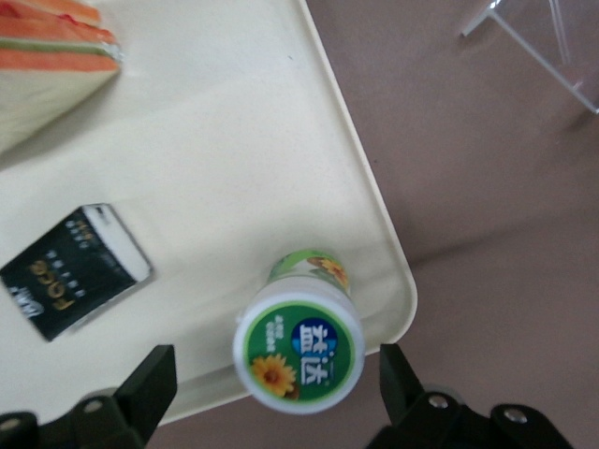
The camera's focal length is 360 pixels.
Which gripper-frame move puts the fingers right at the tray near (234, 140), in centimetres? No need to be exact.
=> 3 centimetres to the left / 10 centimetres up / 8 centimetres forward
Tell me how far into the scene the green-and-yellow label near (298, 348) sits, measured from the camera. Report lengths in centimetres. No need to be exact.
=> 15 centimetres
